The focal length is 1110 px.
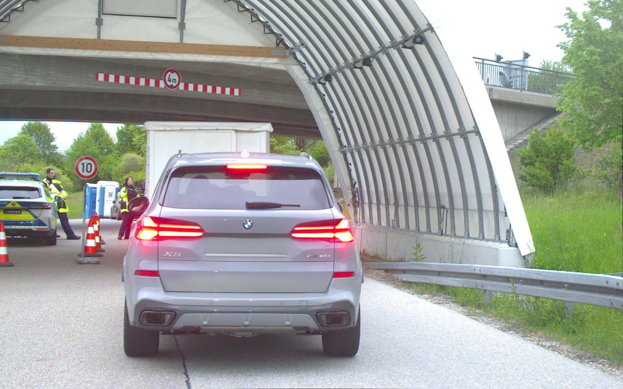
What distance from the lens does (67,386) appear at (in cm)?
814

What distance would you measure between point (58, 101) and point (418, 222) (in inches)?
905

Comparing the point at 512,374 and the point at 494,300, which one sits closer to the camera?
the point at 512,374

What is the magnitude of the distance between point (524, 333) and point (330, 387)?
13.0 feet

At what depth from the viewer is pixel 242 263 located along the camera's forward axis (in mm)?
8546

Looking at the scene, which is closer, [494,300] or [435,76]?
[494,300]

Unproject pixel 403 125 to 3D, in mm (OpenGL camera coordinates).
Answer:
(1878, 1295, -22297)

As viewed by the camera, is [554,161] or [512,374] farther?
[554,161]

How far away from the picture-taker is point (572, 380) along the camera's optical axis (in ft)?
28.8

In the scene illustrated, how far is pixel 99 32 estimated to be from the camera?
25.6 meters

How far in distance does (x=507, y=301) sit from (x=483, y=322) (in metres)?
1.40

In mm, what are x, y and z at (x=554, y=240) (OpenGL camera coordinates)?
(3930, -793, -17842)

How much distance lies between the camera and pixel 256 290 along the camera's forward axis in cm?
854

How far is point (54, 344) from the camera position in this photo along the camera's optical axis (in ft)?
33.5

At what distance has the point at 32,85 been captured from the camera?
36254 millimetres

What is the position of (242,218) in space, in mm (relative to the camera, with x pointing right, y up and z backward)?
(-516, -209, -8558)

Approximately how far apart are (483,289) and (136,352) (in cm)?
608

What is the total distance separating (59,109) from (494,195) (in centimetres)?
3247

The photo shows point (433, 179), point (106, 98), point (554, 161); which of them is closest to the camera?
point (433, 179)

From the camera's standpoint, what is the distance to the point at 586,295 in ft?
35.7

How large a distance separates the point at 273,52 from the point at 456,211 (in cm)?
773

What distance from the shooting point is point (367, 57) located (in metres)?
22.3

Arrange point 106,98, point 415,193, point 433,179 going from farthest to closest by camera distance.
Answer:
point 106,98 > point 415,193 > point 433,179
